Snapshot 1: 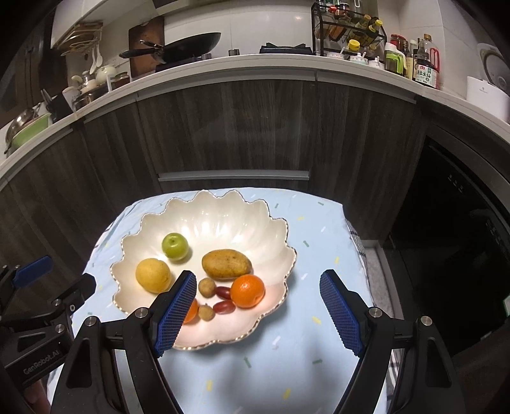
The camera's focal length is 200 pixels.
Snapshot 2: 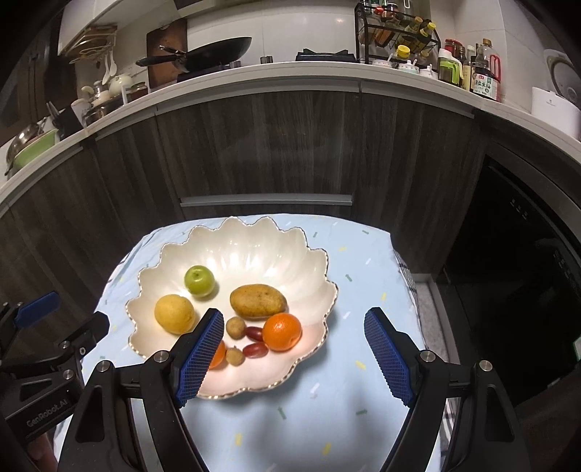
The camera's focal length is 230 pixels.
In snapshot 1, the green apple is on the left.
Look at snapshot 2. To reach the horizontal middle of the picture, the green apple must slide right.
